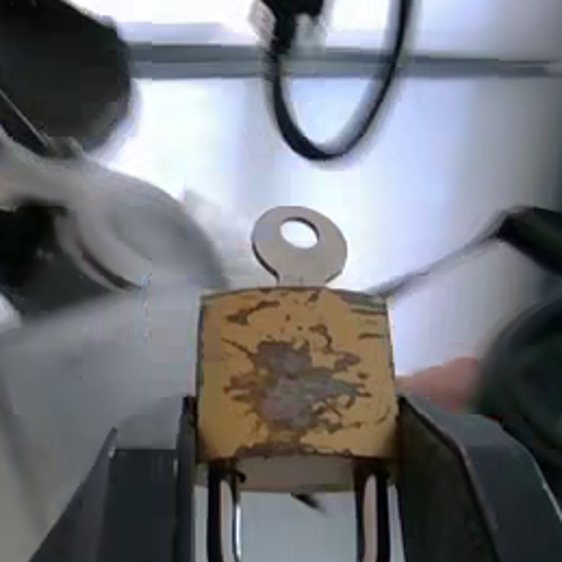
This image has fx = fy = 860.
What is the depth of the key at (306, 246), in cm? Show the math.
Physical size ≈ 1.3 cm
Endpoints: (252, 246), (346, 246)
Size in the image = 346 - 252 = 94 px
Distance from the camera = focal length · physical size / size in the image = 860 · 1.3 / 94 = 11.9 cm
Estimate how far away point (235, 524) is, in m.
0.095
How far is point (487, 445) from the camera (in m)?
0.082
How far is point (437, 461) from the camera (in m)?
0.085
